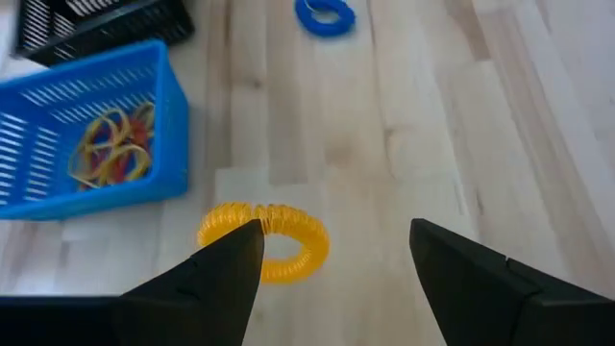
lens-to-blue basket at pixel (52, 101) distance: 0.26 metres.
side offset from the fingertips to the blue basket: Left by 0.23 metres.
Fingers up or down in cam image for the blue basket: Up.
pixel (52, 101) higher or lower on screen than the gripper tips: Higher.
